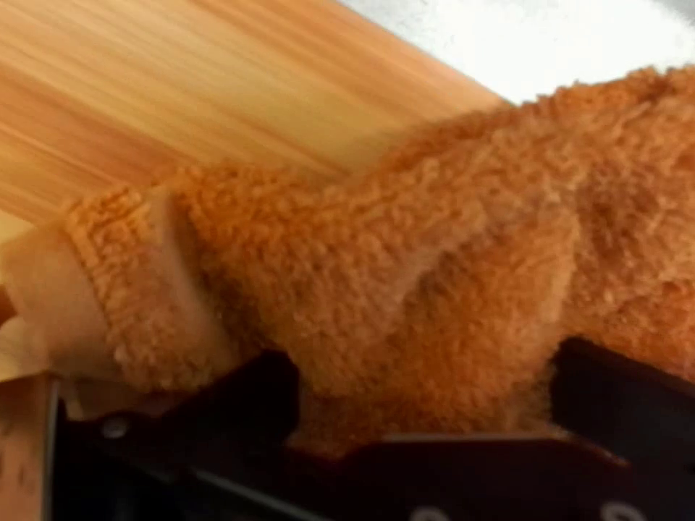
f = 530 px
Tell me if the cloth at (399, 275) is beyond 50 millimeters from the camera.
Yes
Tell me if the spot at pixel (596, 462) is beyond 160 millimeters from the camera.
No
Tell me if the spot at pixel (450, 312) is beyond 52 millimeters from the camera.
Yes
